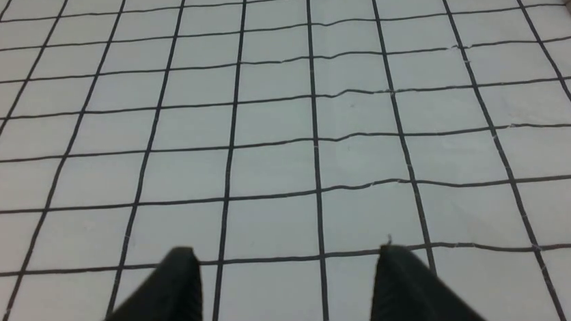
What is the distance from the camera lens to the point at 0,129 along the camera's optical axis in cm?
37.8

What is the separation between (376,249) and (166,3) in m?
0.278

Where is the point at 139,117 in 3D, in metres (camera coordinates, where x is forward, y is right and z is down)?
(0.376, -0.090, -0.027)

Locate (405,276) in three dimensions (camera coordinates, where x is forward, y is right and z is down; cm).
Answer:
(10.2, 2.0, 1.9)

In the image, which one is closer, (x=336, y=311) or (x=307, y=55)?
(x=336, y=311)

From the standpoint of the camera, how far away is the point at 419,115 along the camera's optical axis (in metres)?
0.356

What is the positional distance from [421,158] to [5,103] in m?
0.265

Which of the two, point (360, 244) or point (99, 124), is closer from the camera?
point (360, 244)

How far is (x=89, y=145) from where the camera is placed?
361 mm

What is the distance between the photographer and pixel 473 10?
429 mm

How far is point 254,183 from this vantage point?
329 mm

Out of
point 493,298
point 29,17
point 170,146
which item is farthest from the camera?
point 29,17

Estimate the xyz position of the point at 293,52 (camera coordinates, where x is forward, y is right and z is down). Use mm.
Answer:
(413, 5, -73)

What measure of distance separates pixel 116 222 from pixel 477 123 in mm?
203

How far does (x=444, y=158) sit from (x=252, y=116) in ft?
0.373

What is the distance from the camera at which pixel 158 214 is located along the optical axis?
0.318 meters

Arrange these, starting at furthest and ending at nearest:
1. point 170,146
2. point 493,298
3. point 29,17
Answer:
point 29,17
point 170,146
point 493,298

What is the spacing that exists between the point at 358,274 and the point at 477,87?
0.152 metres

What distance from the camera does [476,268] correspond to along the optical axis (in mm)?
280

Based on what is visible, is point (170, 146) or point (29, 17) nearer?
point (170, 146)

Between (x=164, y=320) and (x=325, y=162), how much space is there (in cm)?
25.3

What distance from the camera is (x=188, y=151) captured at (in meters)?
0.350

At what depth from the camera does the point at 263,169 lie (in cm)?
33.6
